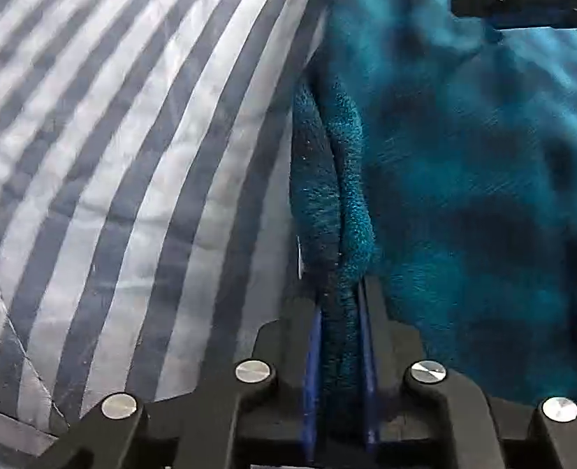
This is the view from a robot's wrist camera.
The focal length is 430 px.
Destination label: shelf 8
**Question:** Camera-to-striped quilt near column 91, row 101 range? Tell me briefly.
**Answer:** Roughly 0.167 m.

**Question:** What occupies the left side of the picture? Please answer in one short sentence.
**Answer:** It is a fabric surface with grey and white stripes.

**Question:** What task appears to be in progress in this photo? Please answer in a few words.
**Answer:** Handling or folding a cloth item

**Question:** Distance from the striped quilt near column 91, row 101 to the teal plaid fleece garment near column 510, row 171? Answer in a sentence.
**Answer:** I'd say 0.202 m.

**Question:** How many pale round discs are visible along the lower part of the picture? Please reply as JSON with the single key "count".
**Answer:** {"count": 4}

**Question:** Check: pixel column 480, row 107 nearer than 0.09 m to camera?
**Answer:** No

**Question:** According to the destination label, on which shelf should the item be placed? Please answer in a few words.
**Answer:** Shelf 8

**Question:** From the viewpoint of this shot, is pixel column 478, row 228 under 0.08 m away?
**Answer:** No

